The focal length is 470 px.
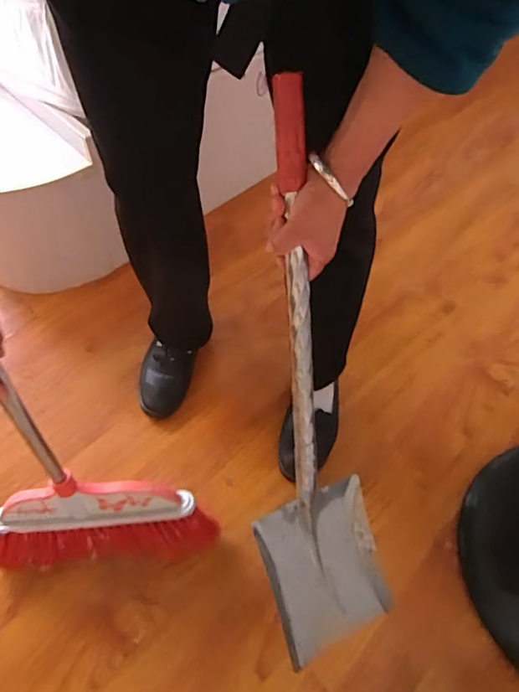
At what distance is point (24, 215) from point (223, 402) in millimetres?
522

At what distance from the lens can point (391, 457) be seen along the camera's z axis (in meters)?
0.799

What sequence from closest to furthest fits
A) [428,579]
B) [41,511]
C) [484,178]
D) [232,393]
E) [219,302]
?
[41,511], [428,579], [232,393], [219,302], [484,178]

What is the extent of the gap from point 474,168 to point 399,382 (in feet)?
2.355

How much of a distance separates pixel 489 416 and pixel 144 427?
61.9 centimetres

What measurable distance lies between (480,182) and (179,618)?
1.208 m

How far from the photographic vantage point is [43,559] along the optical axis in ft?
2.184

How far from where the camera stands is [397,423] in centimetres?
83.8

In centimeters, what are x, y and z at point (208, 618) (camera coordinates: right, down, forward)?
(-7.2, 38.7, 67.1)

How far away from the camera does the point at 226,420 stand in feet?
2.761

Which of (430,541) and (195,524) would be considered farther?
(430,541)

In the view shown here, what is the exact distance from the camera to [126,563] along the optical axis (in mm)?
696

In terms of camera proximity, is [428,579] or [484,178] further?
[484,178]

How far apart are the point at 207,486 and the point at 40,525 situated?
0.250 meters

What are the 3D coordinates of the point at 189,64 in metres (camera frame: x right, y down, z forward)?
(-0.073, -0.291, 0.490)

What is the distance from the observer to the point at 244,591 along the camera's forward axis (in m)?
0.694

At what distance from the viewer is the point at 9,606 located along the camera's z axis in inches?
26.42

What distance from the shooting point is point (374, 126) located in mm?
414

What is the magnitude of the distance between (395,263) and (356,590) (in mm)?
671

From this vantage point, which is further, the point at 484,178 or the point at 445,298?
the point at 484,178

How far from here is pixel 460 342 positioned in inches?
37.28

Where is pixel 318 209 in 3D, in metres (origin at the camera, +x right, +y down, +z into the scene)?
(0.056, -0.128, 0.445)

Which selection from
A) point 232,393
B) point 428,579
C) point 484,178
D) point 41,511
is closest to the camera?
point 41,511
